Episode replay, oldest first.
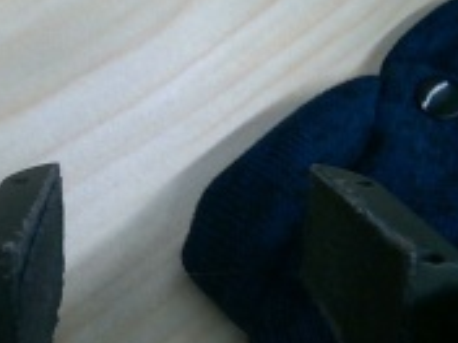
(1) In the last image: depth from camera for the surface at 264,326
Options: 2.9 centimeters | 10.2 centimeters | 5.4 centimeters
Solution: 10.2 centimeters
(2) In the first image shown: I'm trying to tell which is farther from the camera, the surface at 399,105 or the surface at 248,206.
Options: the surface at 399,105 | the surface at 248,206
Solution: the surface at 399,105
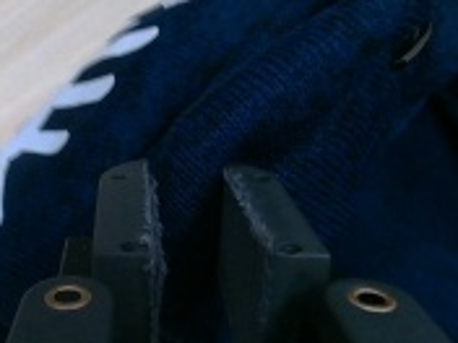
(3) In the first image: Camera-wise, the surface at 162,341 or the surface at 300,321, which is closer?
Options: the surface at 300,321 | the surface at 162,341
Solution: the surface at 300,321
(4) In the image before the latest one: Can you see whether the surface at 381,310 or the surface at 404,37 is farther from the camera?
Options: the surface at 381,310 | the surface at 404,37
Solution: the surface at 404,37
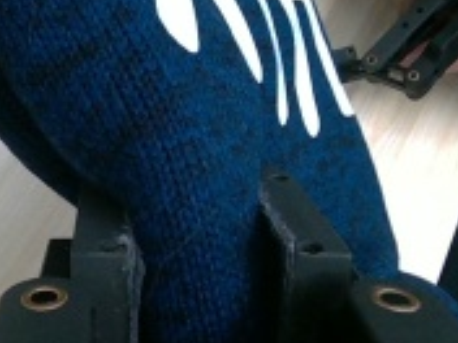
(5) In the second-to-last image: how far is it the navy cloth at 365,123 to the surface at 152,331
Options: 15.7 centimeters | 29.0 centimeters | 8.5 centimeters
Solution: 8.5 centimeters
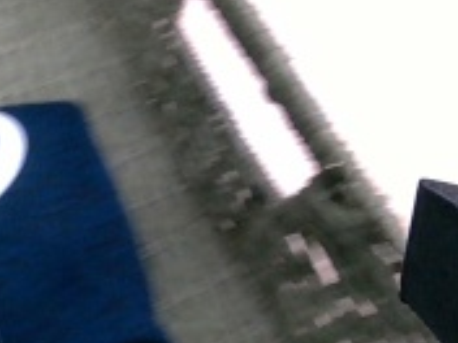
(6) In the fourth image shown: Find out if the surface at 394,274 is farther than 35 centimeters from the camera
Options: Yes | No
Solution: No
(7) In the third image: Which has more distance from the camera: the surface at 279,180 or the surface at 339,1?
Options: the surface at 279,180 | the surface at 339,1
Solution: the surface at 339,1
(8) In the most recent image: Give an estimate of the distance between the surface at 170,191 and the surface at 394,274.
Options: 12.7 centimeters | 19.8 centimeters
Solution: 12.7 centimeters
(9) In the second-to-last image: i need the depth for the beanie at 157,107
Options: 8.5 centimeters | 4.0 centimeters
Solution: 8.5 centimeters
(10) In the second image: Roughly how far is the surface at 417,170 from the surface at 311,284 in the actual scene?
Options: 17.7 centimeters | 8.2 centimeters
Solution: 17.7 centimeters
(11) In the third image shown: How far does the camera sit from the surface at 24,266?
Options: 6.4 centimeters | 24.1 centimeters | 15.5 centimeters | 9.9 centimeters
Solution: 24.1 centimeters
